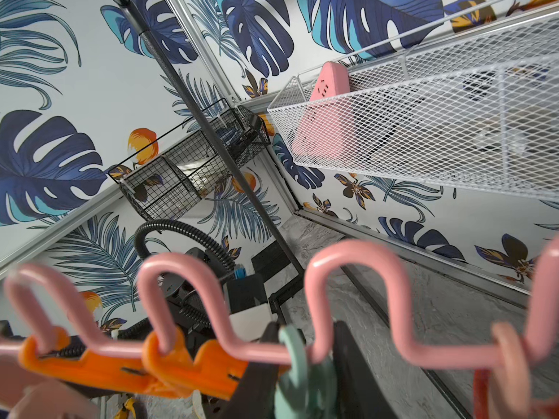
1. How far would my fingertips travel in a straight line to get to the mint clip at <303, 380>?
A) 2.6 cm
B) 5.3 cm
A
